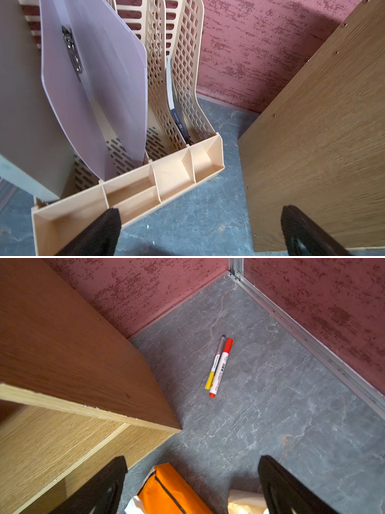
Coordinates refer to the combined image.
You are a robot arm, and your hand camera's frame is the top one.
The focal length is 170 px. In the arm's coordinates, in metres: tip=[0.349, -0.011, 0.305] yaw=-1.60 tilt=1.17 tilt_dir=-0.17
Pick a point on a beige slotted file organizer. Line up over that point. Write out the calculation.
Beige slotted file organizer: pixel (161, 173)
Going straight down, the gripper lands at: (153, 250)
Error right in the picture: about -0.009 m, after correcting for the viewing angle (in raw pixels, the point is right of the landing spot)
Error up in the picture: about 0.124 m
Picture right, in the arm's axes = (cos(yaw), sin(yaw)) = (cos(-1.60), sin(-1.60)) = (-0.029, -1.000)
Picture up, in the arm's axes = (-sin(yaw), cos(yaw)) = (1.000, -0.029)
Move = error right * picture right + error up * picture up = -0.009 * (-0.029, -1.000) + 0.124 * (1.000, -0.029) = (0.124, 0.005) m
New position = tip + move = (0.349, -0.011) + (0.124, 0.005) = (0.473, -0.006) m
Length of the move = sqrt(0.124^2 + 0.005^2) = 0.124 m
Lined up to begin with (within 0.02 m)? 0.124 >= 0.02, so no
